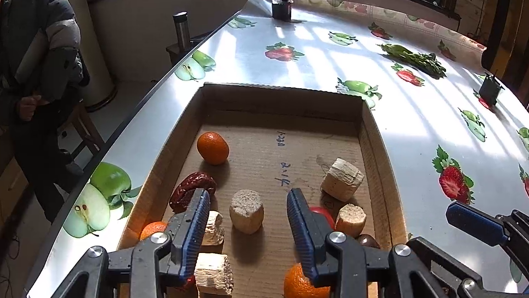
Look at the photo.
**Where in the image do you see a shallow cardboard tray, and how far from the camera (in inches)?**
(370, 137), 8.5 inches

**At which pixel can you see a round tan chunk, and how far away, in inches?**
(247, 211), 6.1 inches

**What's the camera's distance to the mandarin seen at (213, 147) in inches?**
8.2 inches

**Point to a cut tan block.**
(213, 231)

